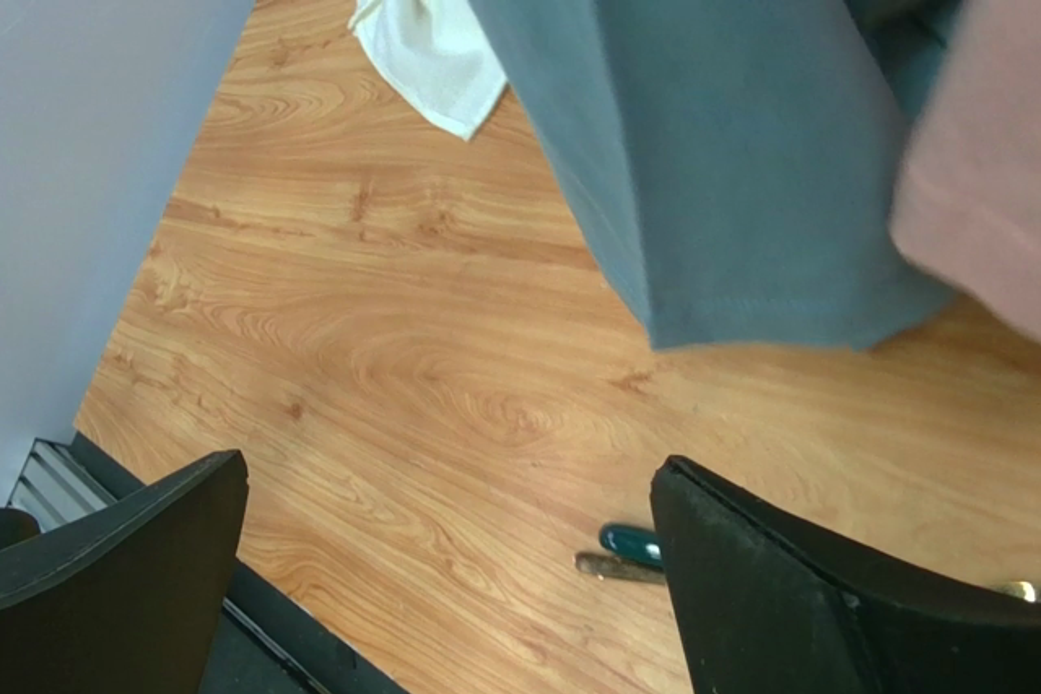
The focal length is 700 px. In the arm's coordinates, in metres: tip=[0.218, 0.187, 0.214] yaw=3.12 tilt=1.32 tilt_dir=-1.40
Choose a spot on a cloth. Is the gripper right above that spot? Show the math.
Cloth: pixel (1020, 210)
Where the gripper would land: (732, 567)
Gap right in the picture ≈ 0.109 m
Gap up in the picture ≈ 0.039 m
Picture right, in the arm's axes = (cos(yaw), sin(yaw)) = (cos(3.12), sin(3.12)) = (-1.000, 0.022)
Picture up, in the arm's axes = (-sin(yaw), cos(yaw)) = (-0.022, -1.000)
Move = gap right * picture right + gap up * picture up = 0.109 * (-1.000, 0.022) + 0.039 * (-0.022, -1.000) = (-0.110, -0.037) m
Goal = tip + move = (0.218, 0.187) + (-0.110, -0.037) = (0.108, 0.150) m
Length of the move = sqrt((-0.110)^2 + (-0.037)^2) = 0.116 m
Lined up (within 0.02 m)? 0.116 >= 0.02, so no
